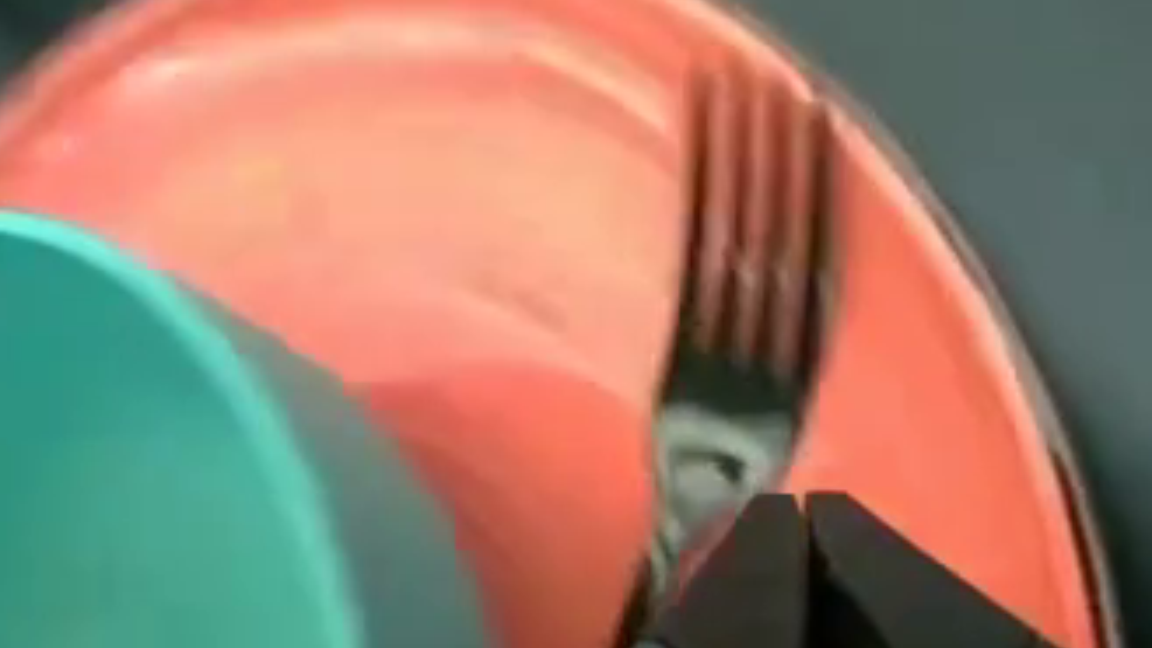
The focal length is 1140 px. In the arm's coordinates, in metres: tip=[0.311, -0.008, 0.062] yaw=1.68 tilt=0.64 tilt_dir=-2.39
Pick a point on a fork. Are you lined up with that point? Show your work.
Fork: pixel (744, 236)
Where the gripper would land if lowered straight down: (939, 523)
Offset right in the picture: about -0.023 m
Offset up in the picture: about 0.043 m
Picture right, in the arm's axes = (cos(yaw), sin(yaw)) = (cos(1.68), sin(1.68)) = (-0.109, 0.994)
Picture up, in the arm's axes = (-sin(yaw), cos(yaw)) = (-0.994, -0.109)
Move = offset right * picture right + offset up * picture up = -0.023 * (-0.109, 0.994) + 0.043 * (-0.994, -0.109) = (-0.040, -0.028) m
New position = tip + move = (0.311, -0.008) + (-0.040, -0.028) = (0.271, -0.036) m
Distance to move = sqrt((-0.040)^2 + (-0.028)^2) = 0.049 m
Lined up (within 0.02 m)? 0.049 >= 0.02, so no
